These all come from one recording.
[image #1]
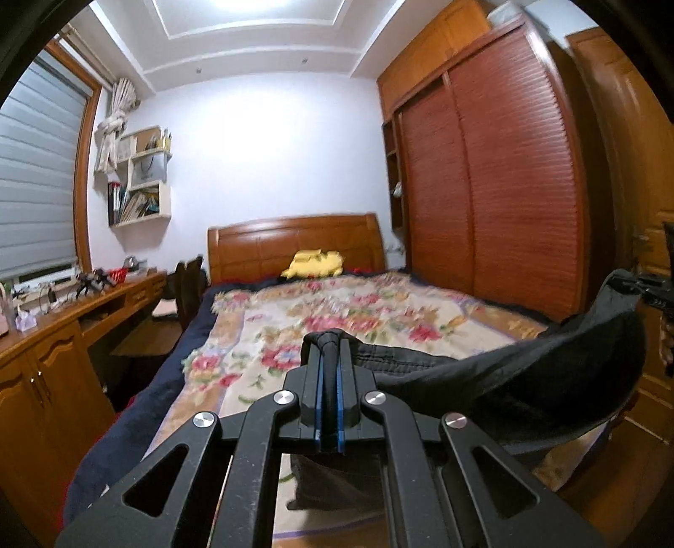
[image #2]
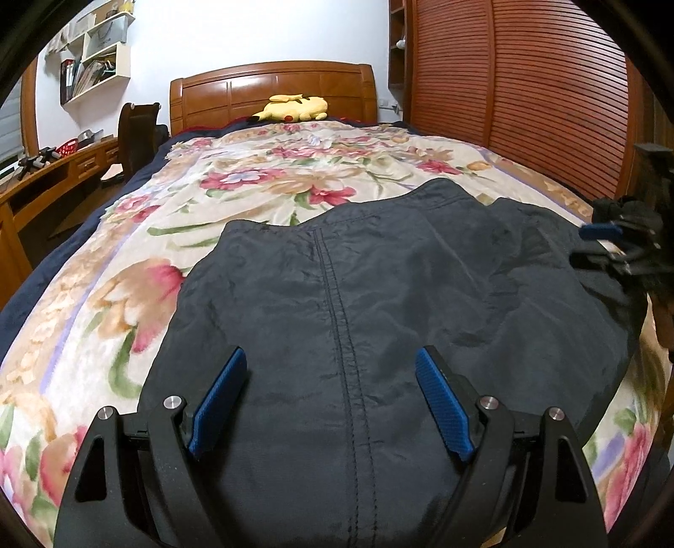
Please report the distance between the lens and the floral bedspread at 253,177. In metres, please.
It's about 0.52 meters away.
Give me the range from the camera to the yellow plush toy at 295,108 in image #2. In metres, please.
1.25 meters, roughly.
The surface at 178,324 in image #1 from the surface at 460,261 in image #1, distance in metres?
~1.67 meters
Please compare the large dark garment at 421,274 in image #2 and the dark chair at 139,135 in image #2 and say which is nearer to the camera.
The large dark garment is closest.
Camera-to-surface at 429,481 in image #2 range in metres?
About 0.08 meters from the camera.
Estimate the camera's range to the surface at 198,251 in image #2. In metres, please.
Roughly 0.28 meters.
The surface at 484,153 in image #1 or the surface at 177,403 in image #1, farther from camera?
Looks like the surface at 484,153 in image #1.
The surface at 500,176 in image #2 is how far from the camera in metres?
Around 0.57 meters.
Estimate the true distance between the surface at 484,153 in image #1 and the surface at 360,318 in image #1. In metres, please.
1.03 meters or so.
